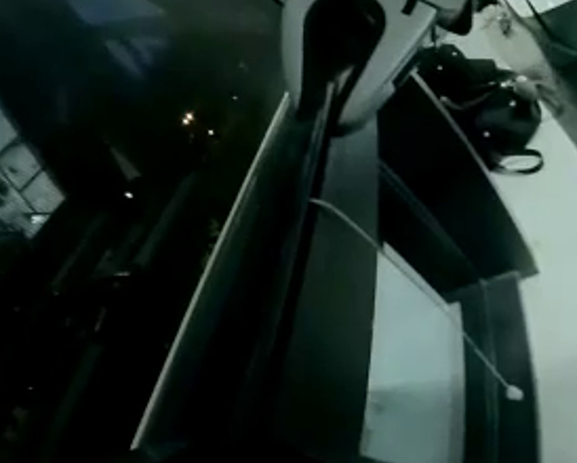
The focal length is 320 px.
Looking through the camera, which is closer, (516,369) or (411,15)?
(411,15)

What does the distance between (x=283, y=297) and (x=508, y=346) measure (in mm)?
700

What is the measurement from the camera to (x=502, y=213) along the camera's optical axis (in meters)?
0.614

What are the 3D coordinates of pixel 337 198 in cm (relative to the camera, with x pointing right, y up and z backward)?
(3.3, 2.2, -21.5)

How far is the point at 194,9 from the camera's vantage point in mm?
405

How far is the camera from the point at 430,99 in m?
0.498

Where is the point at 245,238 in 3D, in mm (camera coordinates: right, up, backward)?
(-20, -3, -148)

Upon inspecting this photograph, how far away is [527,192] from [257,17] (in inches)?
33.34

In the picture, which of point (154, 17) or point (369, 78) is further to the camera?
point (154, 17)

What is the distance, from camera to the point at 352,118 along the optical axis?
0.210 m

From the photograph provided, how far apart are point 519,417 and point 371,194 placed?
57.5 centimetres

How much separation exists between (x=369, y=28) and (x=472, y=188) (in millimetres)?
480

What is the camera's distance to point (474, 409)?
0.551m

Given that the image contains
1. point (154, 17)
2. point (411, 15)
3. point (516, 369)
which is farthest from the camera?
point (516, 369)

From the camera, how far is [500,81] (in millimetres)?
854

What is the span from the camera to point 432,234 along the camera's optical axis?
67.8 cm

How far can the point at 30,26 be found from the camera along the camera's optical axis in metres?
0.411

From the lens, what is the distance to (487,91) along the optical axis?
0.859 metres

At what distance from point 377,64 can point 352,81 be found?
0.063 ft

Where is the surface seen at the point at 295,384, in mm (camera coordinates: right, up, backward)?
(5, -66, -128)

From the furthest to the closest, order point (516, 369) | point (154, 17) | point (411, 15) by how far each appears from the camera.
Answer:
point (516, 369) > point (154, 17) > point (411, 15)

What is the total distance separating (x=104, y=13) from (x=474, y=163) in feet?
2.201
